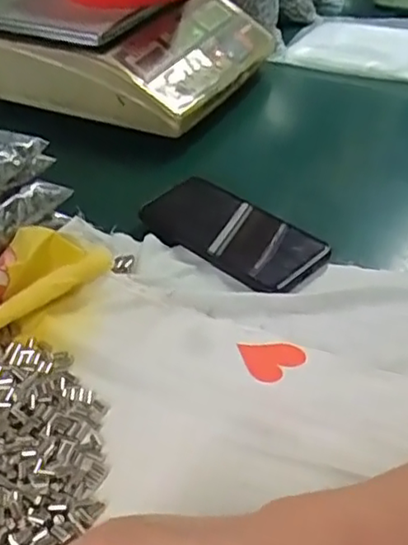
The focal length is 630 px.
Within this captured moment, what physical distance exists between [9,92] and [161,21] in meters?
0.193

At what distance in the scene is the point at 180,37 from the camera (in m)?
0.759

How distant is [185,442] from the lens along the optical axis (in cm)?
39.0

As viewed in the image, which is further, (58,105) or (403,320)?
(58,105)

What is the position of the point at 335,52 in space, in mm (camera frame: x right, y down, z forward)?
(168, -279, 868)

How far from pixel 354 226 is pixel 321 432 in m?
0.394

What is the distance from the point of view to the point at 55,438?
1.258 feet

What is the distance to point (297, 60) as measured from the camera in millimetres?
865

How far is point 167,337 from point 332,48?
0.565 meters

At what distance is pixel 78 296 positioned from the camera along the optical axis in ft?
1.593

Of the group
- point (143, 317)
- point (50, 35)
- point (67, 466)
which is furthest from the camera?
point (50, 35)

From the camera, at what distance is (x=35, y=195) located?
0.525m

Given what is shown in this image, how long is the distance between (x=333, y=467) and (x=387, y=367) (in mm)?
96

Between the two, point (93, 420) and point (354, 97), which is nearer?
point (93, 420)

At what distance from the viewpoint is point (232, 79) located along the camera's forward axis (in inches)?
29.94

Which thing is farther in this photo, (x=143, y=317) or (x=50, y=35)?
(x=50, y=35)

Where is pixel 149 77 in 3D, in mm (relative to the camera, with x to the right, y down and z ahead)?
(-58, -202, 683)

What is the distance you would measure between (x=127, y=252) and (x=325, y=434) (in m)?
0.241

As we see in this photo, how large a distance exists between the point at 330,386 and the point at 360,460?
63 millimetres

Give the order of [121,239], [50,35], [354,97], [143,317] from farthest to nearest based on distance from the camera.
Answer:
1. [354,97]
2. [50,35]
3. [121,239]
4. [143,317]

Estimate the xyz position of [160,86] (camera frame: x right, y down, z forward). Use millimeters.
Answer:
(-47, -192, 684)

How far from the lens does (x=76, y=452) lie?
14.87 inches

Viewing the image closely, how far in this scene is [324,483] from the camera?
0.371m
